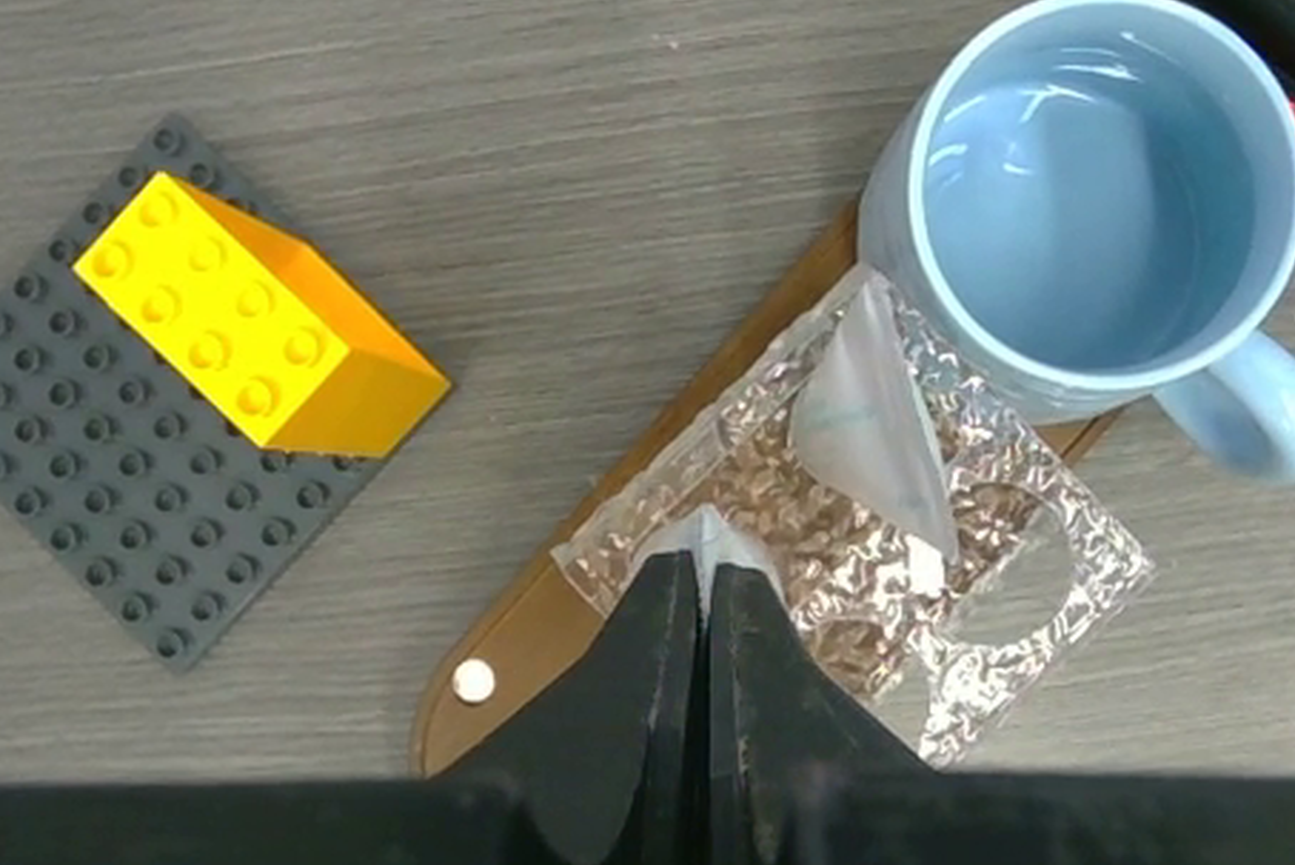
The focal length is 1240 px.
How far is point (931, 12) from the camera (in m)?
0.392
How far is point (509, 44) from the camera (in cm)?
39.7
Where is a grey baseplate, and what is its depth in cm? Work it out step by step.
Position in the image: (169, 512)
Edge pixels: (34, 254), (315, 535)
Size in the image = √((315 − 34)² + (535 − 254)²) = 397 px
Physical size ≈ 12.8 cm
Distance from the camera = focal length × physical size / size in the image = 1240 × 12.8 / 397 = 40.0 cm
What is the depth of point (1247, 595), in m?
0.382
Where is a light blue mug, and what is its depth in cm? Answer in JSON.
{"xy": [1085, 201], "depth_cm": 35.6}
